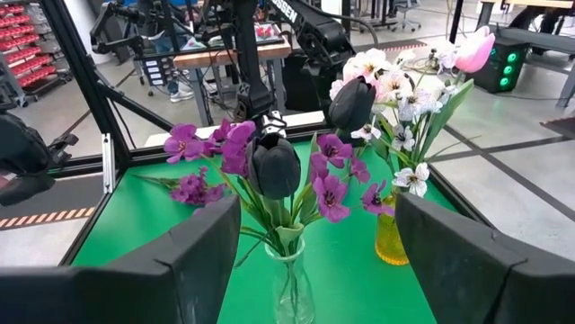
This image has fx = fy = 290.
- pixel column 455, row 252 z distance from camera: 0.07 m.
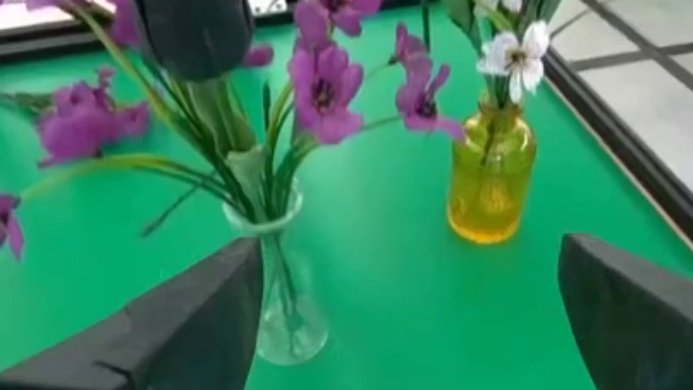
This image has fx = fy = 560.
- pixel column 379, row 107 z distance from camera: 0.63 m.
